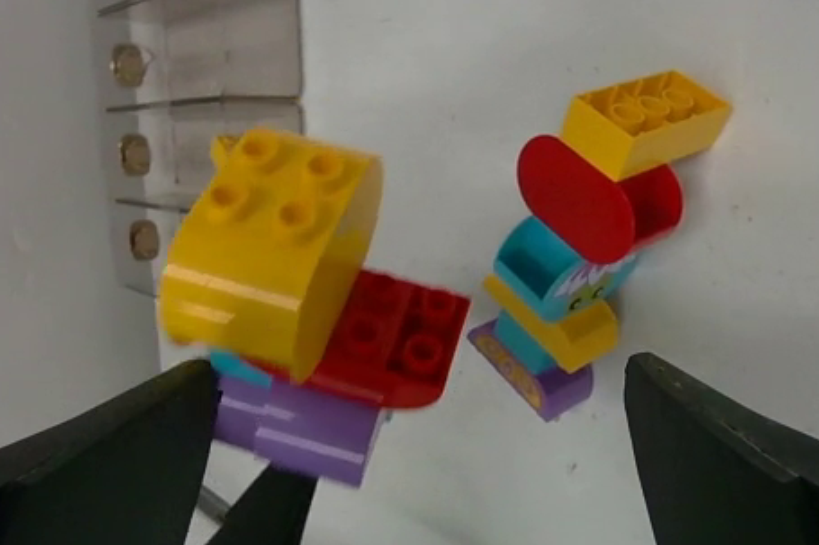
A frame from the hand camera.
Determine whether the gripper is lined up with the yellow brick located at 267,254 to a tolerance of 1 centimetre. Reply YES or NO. NO
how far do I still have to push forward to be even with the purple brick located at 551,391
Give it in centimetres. Roughly 9.5 centimetres
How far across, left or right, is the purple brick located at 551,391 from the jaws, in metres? 0.057 metres right
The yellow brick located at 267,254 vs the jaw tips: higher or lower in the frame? Higher
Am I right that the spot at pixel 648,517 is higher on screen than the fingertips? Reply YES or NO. NO
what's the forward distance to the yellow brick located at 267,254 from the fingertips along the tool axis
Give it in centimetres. Roughly 2.1 centimetres
